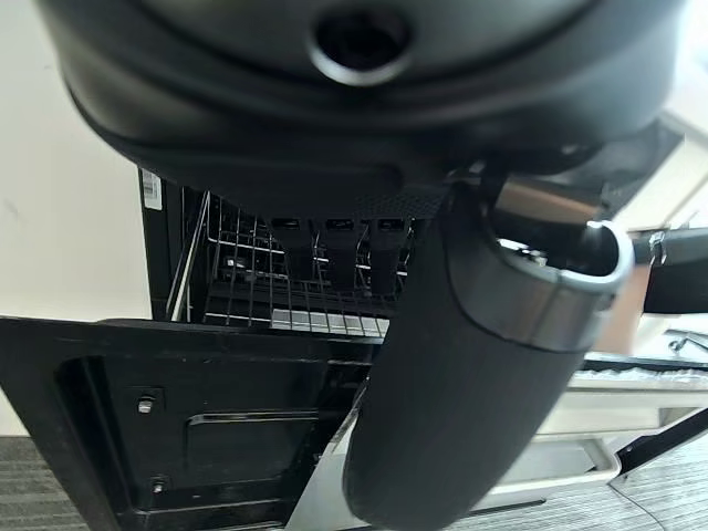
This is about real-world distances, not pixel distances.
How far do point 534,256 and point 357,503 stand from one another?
94mm

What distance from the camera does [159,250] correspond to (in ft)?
1.302

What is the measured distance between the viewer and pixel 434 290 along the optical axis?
0.067 m

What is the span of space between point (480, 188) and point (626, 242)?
32 mm

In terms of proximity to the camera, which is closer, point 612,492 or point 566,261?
point 566,261

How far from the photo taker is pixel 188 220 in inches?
15.18

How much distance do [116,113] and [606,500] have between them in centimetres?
115.9

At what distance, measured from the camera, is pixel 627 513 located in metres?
0.821

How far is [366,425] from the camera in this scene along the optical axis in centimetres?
9.6

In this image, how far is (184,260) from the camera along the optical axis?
0.416 meters

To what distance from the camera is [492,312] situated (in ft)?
0.199

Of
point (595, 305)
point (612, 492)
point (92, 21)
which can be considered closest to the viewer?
point (92, 21)

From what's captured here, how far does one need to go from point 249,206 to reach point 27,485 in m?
0.736

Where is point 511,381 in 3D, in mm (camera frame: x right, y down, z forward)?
(28, 20, 66)

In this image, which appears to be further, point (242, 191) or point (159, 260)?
point (159, 260)

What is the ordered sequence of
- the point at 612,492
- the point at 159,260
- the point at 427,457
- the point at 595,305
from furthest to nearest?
the point at 612,492, the point at 159,260, the point at 427,457, the point at 595,305

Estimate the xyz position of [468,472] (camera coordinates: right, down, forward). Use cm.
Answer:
(2.4, 4.7, 8.2)

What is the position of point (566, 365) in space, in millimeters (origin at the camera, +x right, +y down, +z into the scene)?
(39, 17, 66)

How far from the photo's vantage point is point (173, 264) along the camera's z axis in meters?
0.415

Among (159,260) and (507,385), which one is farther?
(159,260)

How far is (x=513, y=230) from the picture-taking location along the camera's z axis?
6.2 cm

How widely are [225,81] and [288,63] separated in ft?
0.034

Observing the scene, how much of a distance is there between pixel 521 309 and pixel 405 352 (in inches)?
1.11
